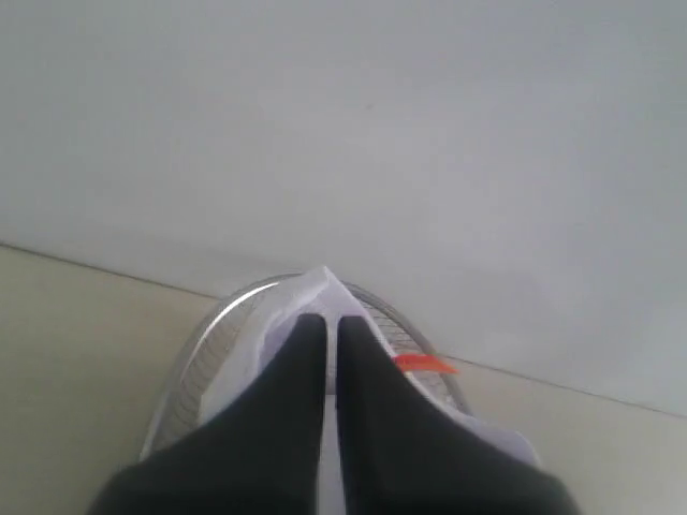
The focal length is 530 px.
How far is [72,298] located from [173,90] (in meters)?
0.166

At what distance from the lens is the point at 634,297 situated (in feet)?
1.251

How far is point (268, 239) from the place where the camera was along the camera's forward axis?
0.310 meters

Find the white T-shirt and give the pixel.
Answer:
[321, 289]

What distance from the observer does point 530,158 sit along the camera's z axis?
26.6cm

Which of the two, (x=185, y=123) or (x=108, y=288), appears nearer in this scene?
(x=185, y=123)

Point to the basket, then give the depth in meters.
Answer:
(203,350), 0.340 meters

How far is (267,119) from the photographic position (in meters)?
0.238

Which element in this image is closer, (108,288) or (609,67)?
(609,67)

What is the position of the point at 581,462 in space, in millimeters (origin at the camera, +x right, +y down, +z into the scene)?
(212, 203, 472)

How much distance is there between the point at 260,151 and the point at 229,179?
26 mm

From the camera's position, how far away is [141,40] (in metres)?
0.206

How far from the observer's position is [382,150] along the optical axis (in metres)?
0.256

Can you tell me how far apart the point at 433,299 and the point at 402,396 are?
0.979 ft

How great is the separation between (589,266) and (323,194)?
188mm

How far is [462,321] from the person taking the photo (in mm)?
405

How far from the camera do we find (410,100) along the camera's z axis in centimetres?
23.3

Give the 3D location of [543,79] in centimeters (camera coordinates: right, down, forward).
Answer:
(8.7, -6.6, 22.9)

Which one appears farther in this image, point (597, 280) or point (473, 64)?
point (597, 280)
